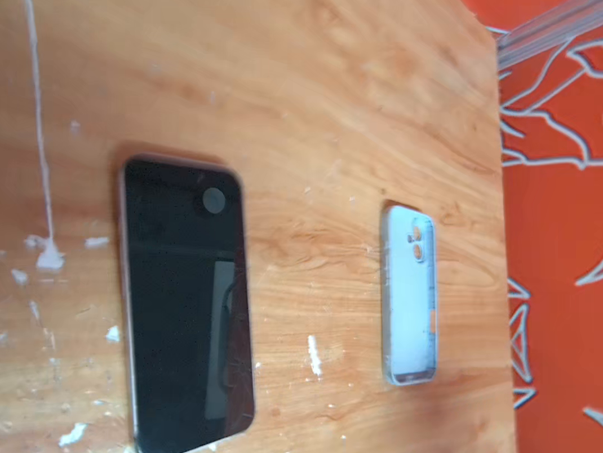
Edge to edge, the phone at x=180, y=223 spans 7 cm.
